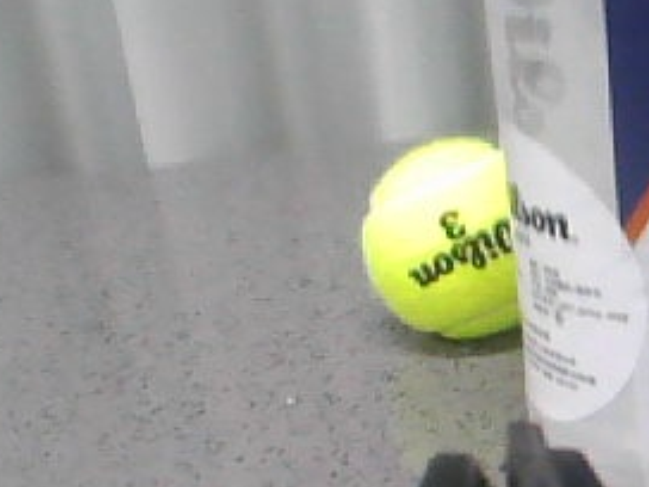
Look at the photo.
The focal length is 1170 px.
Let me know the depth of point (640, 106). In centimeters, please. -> About 21.8 centimeters.
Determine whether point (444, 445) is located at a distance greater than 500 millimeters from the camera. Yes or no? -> No.
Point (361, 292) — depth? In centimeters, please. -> About 45.6 centimeters.
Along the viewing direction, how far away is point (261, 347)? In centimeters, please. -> About 42.2 centimeters.
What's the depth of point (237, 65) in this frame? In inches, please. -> About 27.3 inches.
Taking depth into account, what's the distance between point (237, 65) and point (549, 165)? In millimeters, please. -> About 477 millimeters.
